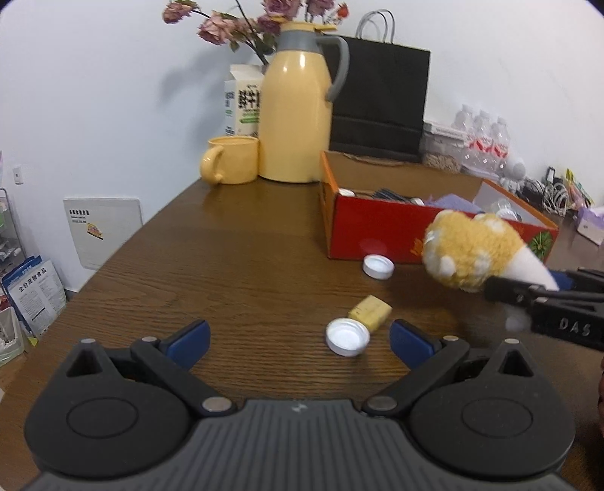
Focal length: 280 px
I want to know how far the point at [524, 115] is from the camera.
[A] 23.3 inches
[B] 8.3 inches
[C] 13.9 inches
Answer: A
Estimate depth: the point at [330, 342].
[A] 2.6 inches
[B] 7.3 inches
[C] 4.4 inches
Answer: B
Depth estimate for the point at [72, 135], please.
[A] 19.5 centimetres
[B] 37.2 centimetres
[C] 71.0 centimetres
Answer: C
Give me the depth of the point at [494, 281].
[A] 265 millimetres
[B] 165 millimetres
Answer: B
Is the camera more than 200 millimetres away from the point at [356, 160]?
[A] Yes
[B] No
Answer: A
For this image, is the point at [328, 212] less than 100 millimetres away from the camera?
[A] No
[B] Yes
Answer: A
